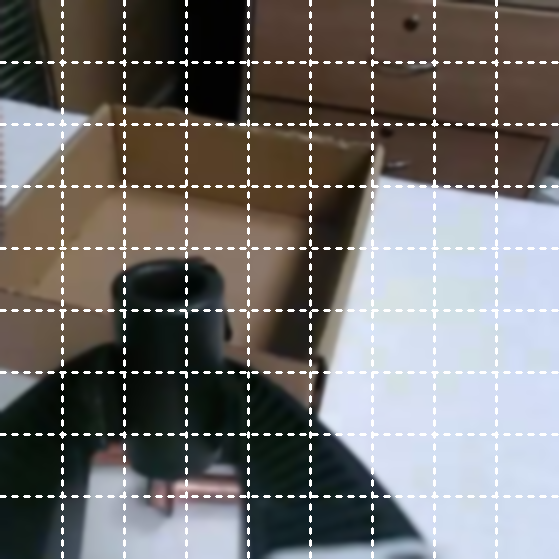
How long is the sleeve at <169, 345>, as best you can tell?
~44 mm
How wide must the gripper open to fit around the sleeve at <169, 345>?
~21 mm
